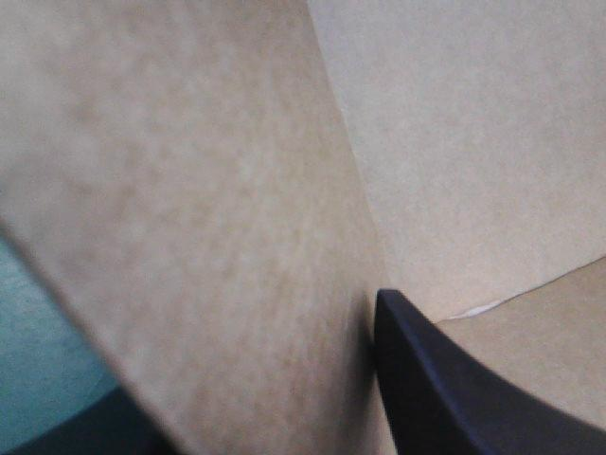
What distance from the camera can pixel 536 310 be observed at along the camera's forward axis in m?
0.21

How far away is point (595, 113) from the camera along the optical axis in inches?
7.68

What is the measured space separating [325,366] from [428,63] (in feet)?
0.41

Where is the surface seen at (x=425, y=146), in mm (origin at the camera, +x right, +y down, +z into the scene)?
(50, -23, 185)

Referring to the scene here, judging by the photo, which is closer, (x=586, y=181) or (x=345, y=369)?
(x=345, y=369)

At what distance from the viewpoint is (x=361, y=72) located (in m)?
0.17

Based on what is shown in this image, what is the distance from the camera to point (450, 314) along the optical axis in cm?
20.5

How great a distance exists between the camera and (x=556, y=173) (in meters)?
0.20

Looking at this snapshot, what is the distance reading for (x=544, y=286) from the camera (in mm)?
205

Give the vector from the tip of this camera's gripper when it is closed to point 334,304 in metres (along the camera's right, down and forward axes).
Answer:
(0.007, -0.008, -0.012)

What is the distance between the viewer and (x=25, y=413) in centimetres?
19.0

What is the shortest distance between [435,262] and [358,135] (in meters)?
0.07

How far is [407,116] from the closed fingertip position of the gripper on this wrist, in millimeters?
98

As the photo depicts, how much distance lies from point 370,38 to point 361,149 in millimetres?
40

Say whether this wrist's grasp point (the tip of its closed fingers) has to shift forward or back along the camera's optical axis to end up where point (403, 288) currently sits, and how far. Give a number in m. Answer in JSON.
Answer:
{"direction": "forward", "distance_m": 0.078}

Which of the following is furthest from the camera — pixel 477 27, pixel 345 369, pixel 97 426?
pixel 477 27

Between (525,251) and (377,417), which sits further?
(525,251)

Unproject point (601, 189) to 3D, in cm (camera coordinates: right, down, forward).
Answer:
(13.1, -0.6, 20.5)

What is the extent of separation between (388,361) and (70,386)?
0.488ft

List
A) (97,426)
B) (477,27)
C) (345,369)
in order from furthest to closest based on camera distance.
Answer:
1. (477,27)
2. (345,369)
3. (97,426)

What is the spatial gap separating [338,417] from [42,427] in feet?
0.51

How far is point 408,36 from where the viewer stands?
0.17 meters

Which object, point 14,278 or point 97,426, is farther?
point 14,278

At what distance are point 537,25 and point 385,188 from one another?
83 millimetres

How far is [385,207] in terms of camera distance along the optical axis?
0.616 feet

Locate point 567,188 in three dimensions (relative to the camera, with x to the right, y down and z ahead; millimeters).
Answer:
(114, -7, 202)

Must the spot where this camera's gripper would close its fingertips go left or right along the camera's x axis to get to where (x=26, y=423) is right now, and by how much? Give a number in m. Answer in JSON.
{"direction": "left", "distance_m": 0.111}
